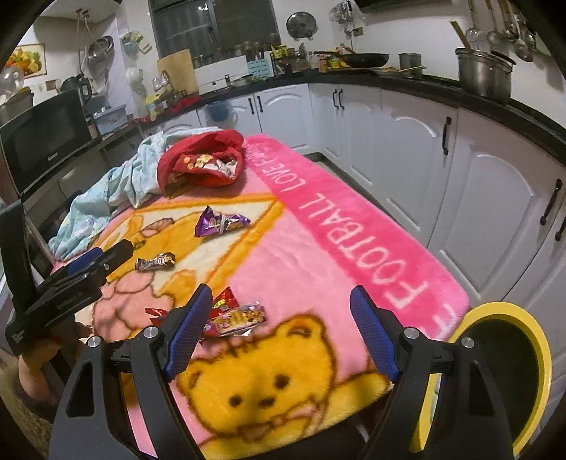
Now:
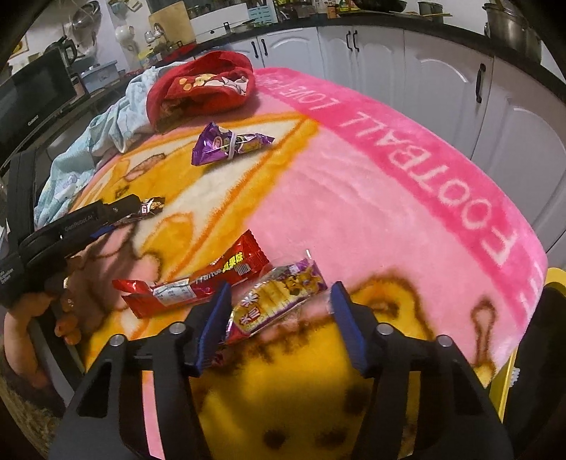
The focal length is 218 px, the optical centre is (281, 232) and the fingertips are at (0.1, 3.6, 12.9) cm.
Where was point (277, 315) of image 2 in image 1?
[239, 329]
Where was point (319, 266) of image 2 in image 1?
[265, 307]
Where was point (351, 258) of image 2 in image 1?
[285, 303]
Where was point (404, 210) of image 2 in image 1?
[326, 273]
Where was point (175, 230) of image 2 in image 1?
[183, 281]
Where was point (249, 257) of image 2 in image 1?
[228, 301]
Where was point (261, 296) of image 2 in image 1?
[232, 317]
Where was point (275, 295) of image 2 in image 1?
[240, 319]
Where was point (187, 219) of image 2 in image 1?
[191, 274]
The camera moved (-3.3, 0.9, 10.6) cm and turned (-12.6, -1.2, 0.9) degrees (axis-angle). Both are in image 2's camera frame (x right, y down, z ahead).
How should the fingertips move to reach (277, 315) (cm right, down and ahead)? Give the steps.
Same point in image 1: (239, 329)
Lens distortion: too large to triangulate
Estimated depth ≈ 11.3 cm
Right of the camera ≈ -0.2 cm
Down from the camera ≈ 4.5 cm
Offset = (right, down, depth) - fingertips = (-0.2, 4.5, 11.3) - (0.1, 3.6, 12.9) = (-0.3, 0.9, -1.6) cm
Between the fingers? yes
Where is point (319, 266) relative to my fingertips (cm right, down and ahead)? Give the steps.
Same point in image 1: (265, 307)
Lens distortion: small
Without the rotation = (265, 307) rotated by (12.6, 1.2, -0.9) degrees = (271, 257)
Shift in x = 271 - 319 = -48 px
Pixels from centre = 271 - 281 = -10 px
Depth = (focal length · move right - pixels from centre · move ahead) / shift = (218 · (-3.3) - (-10) · 10.6) / (-48) = (-719.4 - (-106)) / (-48) = -613.4 / (-48) = 12.8 cm
Right of the camera = (x - centre x) · depth / focal length = (319 - 281) · 12.8 / 218 = 2.2 cm
Down from the camera = (y - centre y) · depth / focal length = (266 - 232) · 12.8 / 218 = 2.0 cm
Offset = (right, down, depth) - fingertips = (2.2, 2.0, 12.8) - (0.1, 3.6, 12.9) = (2.1, -1.6, -0.1) cm
Between the fingers? maybe
